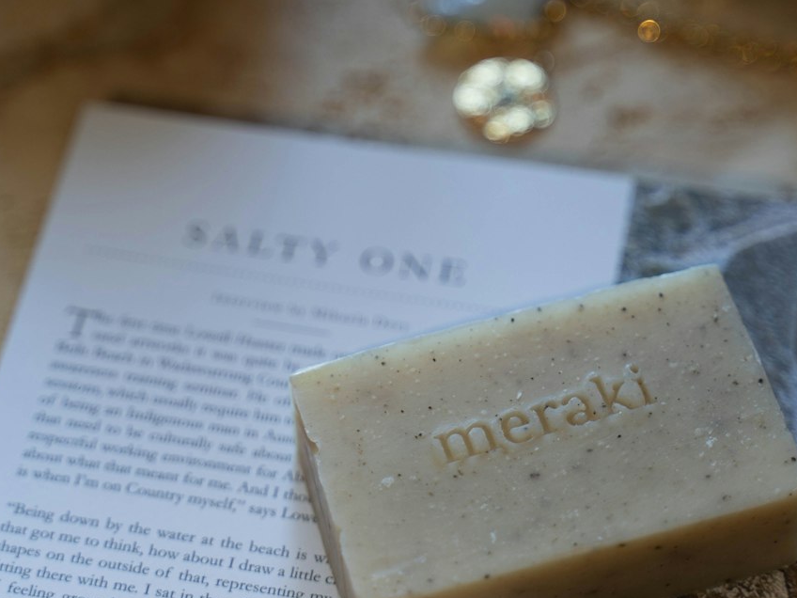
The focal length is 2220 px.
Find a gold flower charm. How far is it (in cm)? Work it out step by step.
Position in the image: (504, 98)
Endpoints: (454, 93), (552, 104)
Size in pixels = sqrt((552 - 454)**2 + (104 - 93)**2) = 99 px
True size ~ 1.8 cm
Depth = focal length * true size / size in pixels = 2220 * 1.8 / 99 = 40.4 cm
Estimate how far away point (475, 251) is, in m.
0.382
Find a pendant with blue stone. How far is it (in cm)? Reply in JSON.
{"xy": [496, 0], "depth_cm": 40.8}
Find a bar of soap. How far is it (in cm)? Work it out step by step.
Position in the image: (549, 470)
Endpoints: (320, 525), (781, 415)
Size in pixels = sqrt((781 - 320)**2 + (525 - 415)**2) = 474 px
True size ~ 7.1 cm
Depth = focal length * true size / size in pixels = 2220 * 7.1 / 474 = 33.3 cm
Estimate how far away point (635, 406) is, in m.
0.338
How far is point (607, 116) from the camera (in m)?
0.399
